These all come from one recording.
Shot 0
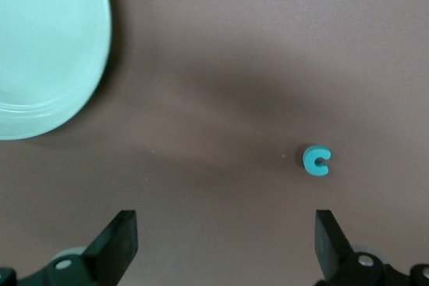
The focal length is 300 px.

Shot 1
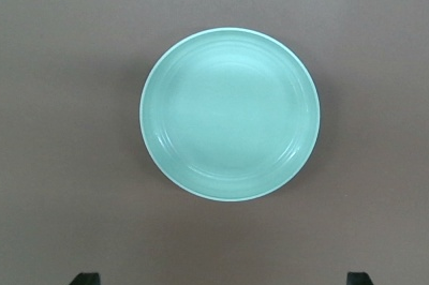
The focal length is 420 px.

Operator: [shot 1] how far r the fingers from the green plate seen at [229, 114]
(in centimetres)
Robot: 32.0
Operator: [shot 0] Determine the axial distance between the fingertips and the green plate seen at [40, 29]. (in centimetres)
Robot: 7.9
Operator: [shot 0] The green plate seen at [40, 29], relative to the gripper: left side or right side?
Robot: left
